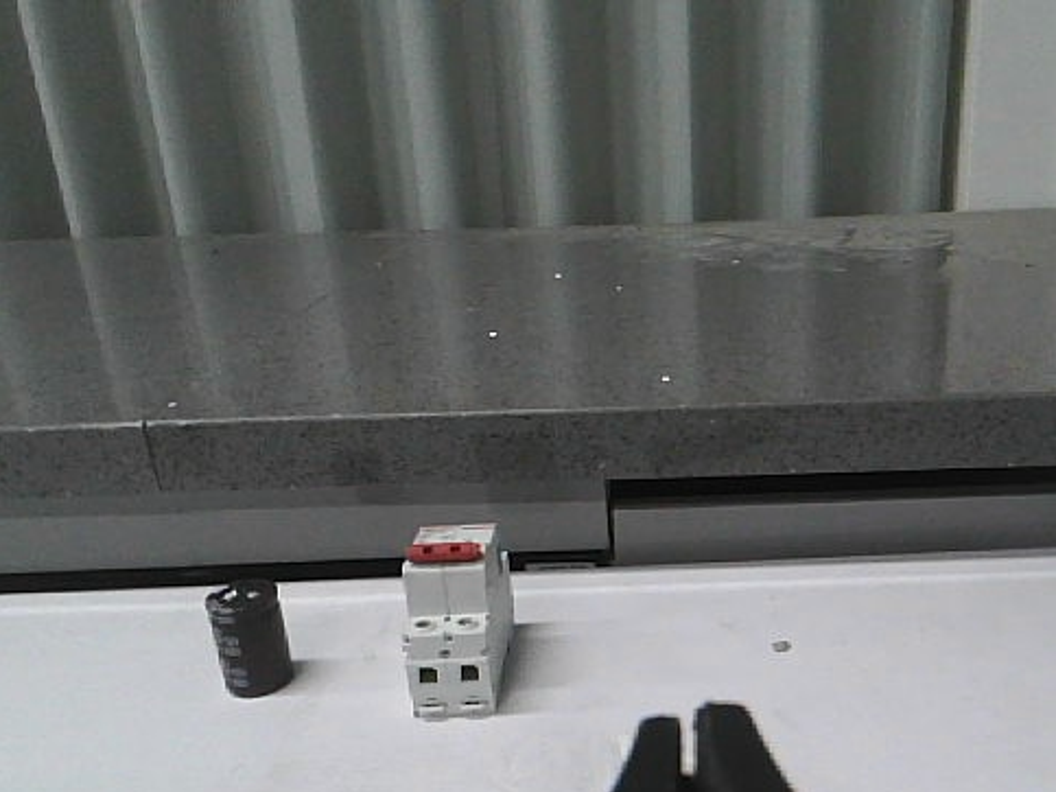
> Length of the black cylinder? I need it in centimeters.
It comes to about 5.1 cm.
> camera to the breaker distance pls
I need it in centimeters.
46.0 cm, roughly.
